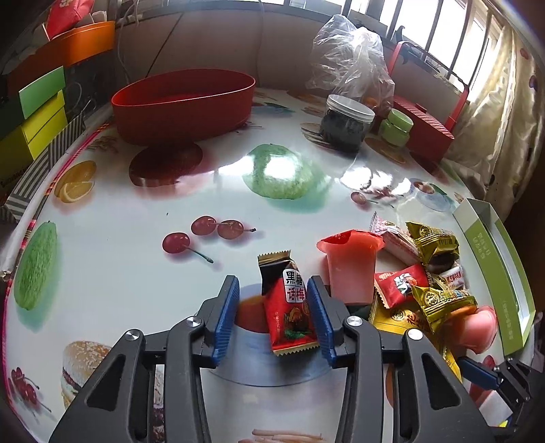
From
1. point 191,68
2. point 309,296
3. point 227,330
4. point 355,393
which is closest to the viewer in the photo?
point 355,393

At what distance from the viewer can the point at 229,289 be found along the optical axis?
0.345ft

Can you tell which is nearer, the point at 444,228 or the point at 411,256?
the point at 411,256

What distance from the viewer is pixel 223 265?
0.137 m

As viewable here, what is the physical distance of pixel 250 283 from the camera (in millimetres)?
132

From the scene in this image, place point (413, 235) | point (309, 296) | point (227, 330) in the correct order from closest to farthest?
point (227, 330) < point (309, 296) < point (413, 235)

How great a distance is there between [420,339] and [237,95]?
26.6 cm

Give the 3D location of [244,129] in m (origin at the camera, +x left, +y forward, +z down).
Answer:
(0.034, 0.251, -0.130)

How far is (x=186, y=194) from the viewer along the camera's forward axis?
0.169 metres

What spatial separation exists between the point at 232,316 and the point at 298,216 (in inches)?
3.98

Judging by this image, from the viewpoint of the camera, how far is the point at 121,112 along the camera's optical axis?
0.552 feet

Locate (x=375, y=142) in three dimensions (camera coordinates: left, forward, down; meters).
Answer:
(-0.181, 0.308, -0.150)

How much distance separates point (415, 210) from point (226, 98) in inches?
10.10

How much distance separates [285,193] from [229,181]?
0.171 feet

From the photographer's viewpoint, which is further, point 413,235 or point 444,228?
point 444,228

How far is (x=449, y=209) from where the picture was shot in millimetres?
237

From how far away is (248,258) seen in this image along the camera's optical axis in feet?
0.469

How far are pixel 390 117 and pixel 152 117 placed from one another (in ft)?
1.190

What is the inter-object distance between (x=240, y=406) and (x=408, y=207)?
0.841 ft

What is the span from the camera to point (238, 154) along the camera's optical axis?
213 millimetres

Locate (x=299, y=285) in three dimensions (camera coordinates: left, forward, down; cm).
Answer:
(-1.6, 11.5, 3.2)

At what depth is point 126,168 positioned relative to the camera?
0.179m
